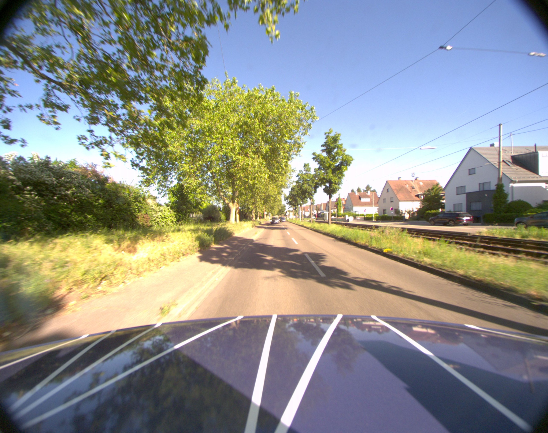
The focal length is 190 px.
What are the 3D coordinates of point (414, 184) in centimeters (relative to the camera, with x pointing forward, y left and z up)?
(5111, -3699, 916)

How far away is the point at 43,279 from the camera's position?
3.05m

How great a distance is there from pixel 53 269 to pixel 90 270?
21.5 inches

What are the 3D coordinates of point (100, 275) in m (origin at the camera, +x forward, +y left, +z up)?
(3.83, 3.47, -1.13)

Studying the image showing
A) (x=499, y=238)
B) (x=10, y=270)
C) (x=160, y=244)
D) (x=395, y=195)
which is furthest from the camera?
(x=395, y=195)

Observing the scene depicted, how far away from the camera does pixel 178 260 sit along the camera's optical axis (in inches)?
260

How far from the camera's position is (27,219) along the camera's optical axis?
794cm

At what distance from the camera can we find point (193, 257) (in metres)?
7.62

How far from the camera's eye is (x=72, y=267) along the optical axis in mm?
4132

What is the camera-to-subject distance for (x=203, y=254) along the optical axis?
8.30m

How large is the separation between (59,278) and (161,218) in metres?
15.2

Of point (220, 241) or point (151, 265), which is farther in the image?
point (220, 241)

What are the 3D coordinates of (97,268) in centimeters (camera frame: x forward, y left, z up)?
(410, 379, -107)

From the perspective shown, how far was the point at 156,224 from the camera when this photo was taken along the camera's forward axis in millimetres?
17224

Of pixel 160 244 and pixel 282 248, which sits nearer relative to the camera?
pixel 160 244

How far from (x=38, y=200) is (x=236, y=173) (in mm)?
9723

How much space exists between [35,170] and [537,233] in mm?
25757

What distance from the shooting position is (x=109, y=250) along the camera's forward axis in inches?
221

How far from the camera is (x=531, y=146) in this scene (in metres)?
29.2

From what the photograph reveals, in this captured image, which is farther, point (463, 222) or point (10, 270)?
point (463, 222)

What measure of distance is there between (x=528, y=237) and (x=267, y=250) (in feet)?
45.8

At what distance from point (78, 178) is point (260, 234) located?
1282 cm

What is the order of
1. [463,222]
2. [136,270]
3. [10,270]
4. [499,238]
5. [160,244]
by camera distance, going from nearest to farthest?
[10,270] < [136,270] < [160,244] < [499,238] < [463,222]
